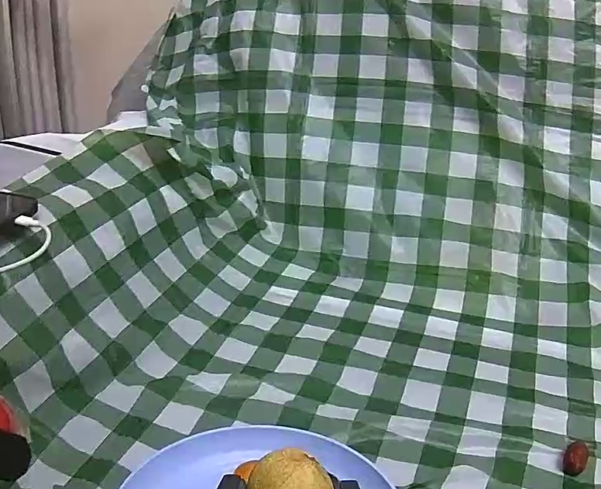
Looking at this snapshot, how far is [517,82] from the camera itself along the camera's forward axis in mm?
666

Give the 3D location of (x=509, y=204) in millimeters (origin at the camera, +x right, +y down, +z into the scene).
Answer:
(254, -56, 676)

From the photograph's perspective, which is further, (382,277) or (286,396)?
(382,277)

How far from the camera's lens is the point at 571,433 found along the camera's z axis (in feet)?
1.486

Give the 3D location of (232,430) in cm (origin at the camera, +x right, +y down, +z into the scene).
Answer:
(-5.2, 14.0, 42.1)

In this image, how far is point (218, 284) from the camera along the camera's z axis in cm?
65.7

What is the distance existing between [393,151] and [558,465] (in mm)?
433

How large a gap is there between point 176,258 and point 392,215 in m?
0.264

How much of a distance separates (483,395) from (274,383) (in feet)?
0.643

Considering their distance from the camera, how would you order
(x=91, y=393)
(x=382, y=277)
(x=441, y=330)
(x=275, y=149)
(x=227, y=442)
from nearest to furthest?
(x=227, y=442)
(x=91, y=393)
(x=441, y=330)
(x=382, y=277)
(x=275, y=149)

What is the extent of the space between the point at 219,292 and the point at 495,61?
17.30 inches

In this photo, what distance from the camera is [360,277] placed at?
708 millimetres

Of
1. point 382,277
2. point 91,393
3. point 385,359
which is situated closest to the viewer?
point 91,393

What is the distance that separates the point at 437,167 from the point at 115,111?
538 millimetres

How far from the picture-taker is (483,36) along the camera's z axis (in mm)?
673

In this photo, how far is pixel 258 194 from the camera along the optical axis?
0.772m

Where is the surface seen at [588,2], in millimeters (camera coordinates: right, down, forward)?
(358, -323, 627)

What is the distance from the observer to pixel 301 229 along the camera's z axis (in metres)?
0.748

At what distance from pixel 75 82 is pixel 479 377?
1.023m

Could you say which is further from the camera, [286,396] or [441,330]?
[441,330]

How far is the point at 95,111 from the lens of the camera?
1167 mm

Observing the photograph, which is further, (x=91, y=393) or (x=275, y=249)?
(x=275, y=249)

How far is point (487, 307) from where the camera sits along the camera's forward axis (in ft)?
2.088
